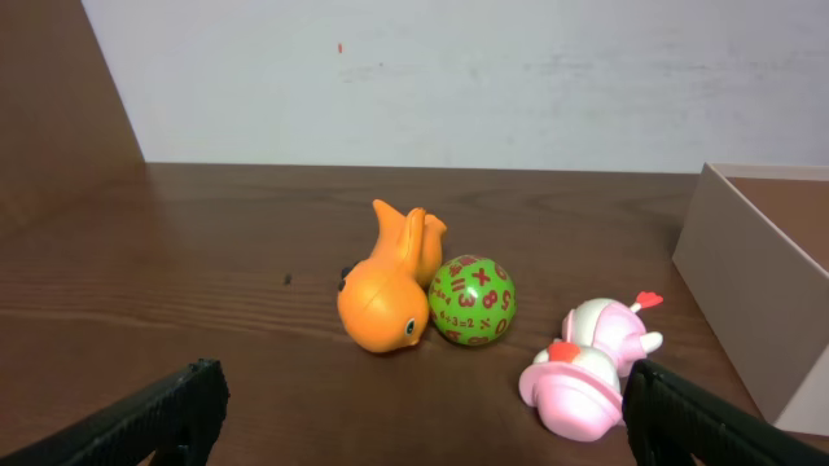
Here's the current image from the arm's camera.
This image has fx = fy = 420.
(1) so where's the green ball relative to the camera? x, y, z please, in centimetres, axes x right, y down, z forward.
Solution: (3.9, 3.7, 29.6)
